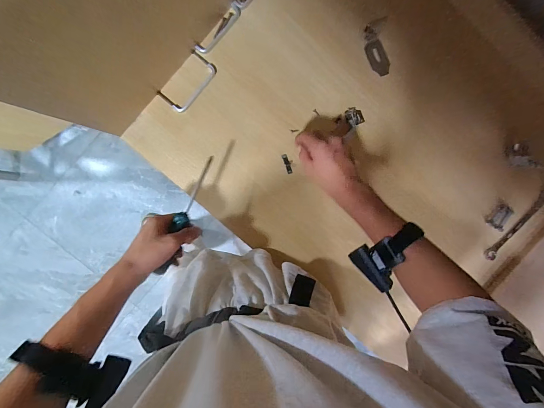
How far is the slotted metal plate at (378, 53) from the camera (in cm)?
53.0
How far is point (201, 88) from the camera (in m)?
0.517
